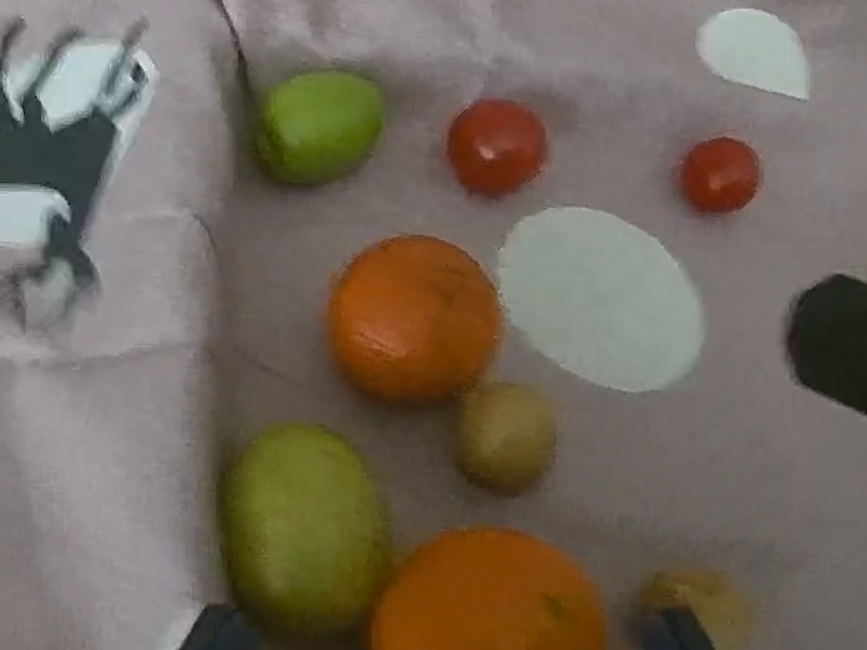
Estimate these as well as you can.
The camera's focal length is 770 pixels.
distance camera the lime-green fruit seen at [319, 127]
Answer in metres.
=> 0.201
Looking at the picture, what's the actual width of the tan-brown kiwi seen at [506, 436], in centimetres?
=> 2.4
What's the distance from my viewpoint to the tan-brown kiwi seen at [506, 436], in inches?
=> 6.8
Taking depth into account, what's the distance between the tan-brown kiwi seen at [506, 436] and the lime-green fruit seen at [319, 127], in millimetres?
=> 104
